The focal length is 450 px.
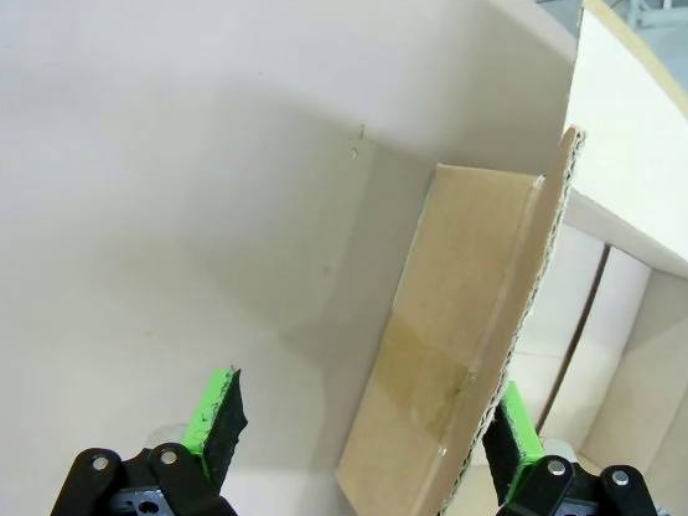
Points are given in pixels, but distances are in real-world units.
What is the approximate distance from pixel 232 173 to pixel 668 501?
0.537 metres

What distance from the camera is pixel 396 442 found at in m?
0.275

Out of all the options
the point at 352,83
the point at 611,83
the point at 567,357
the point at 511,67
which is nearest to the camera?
the point at 611,83

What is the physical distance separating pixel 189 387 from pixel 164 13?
9.12 inches

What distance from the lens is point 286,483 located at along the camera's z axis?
318mm

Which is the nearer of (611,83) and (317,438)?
(611,83)

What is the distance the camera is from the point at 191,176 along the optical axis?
247mm

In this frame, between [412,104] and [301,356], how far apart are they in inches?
7.31

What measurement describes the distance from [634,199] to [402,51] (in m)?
0.180

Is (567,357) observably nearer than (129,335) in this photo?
No

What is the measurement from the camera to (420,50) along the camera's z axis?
0.930ft

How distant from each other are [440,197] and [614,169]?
117 millimetres

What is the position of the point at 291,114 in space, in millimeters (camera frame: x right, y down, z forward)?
(-31, -86, 262)

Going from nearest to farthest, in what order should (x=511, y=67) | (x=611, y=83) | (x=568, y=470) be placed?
(x=568, y=470) < (x=611, y=83) < (x=511, y=67)

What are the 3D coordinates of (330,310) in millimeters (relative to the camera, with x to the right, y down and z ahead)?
(-9, 35, 300)

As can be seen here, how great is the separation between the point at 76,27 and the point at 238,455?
30.0cm

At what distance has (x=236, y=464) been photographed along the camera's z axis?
0.299m

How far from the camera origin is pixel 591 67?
8.22 inches

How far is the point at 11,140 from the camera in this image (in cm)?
20.0

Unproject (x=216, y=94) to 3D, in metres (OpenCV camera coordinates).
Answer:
(-0.073, -0.094, 0.242)

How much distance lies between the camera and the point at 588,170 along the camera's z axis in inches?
8.73

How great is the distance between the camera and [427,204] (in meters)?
0.309

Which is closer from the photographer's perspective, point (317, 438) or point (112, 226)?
point (112, 226)
